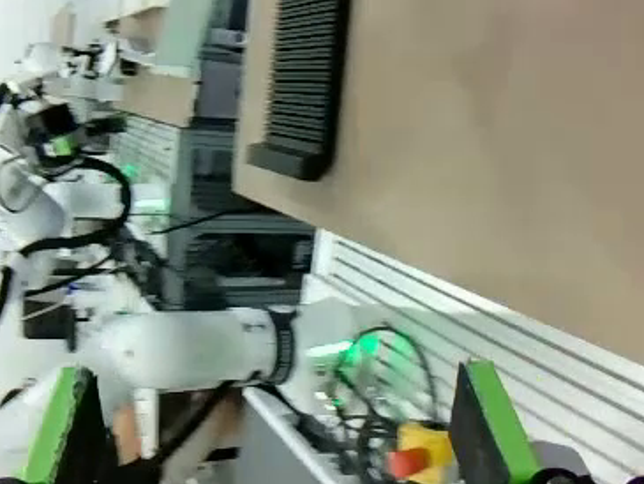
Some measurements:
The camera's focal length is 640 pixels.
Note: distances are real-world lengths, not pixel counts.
[request] how far the spot at pixel (x=163, y=331) from the spot at pixel (x=212, y=242)
[reply] About 1.85 metres
[request] Is the distance from the camera to the spot at pixel (x=200, y=272) greater than the distance to the spot at pixel (x=163, y=331)?
[reply] Yep
[request] Is the spot at pixel (x=454, y=218) more than 0.4 metres from where the picture was taken?
[reply] Yep
[request] Estimate depth: the spot at pixel (x=304, y=23).
[reply] About 0.85 metres
[request] Tell me the distance from the viewpoint to the spot at pixel (x=212, y=242).
[reply] About 2.69 metres
[request] Roughly how far is the spot at pixel (x=304, y=23) from the spot at pixel (x=36, y=13) in the actual scene?
[reply] About 4.22 metres
[request] How far away does the spot at pixel (x=36, y=13) sit from the point where this was shot?
[reply] About 4.22 metres
[request] Can you tell how far the spot at pixel (x=124, y=20) is from the camera?
[reply] About 2.39 metres
